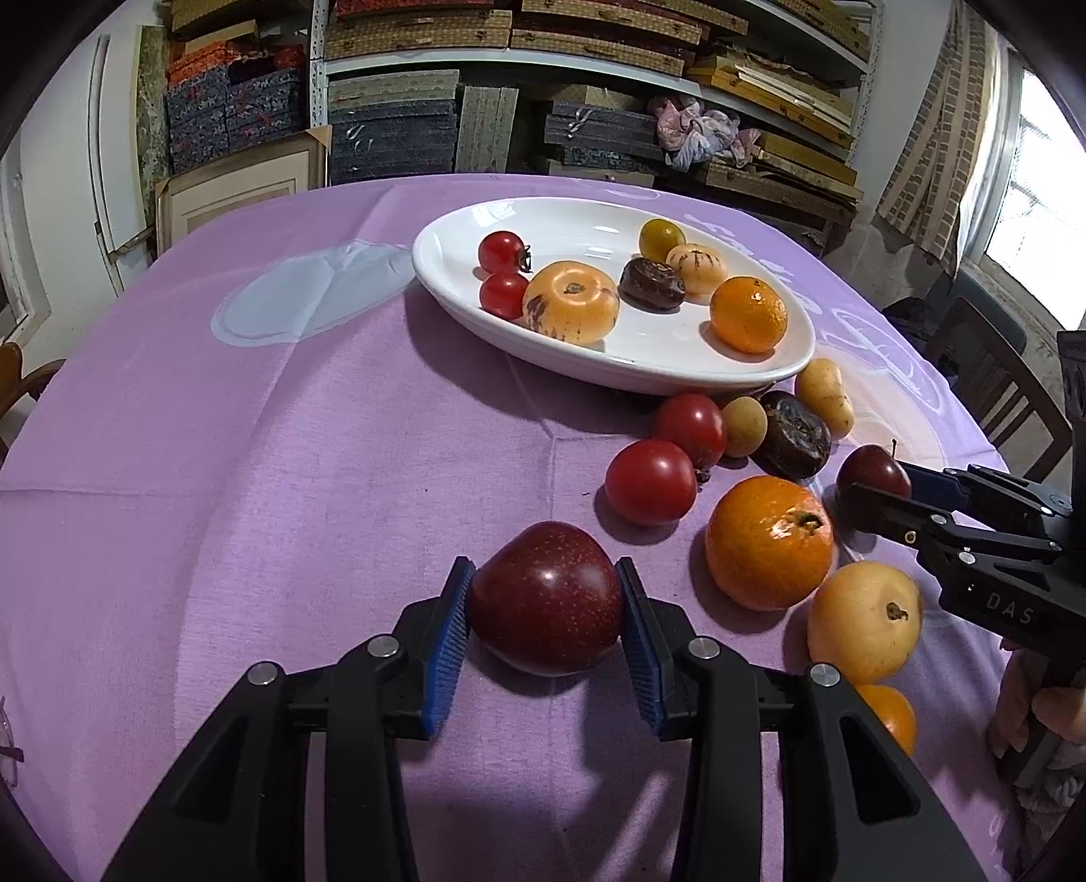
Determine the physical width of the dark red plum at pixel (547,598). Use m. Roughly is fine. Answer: 0.04
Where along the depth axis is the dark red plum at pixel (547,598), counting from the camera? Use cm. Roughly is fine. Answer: 9
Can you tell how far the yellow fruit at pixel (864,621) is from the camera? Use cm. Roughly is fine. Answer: 9
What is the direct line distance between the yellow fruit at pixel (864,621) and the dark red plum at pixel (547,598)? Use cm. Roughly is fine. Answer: 10
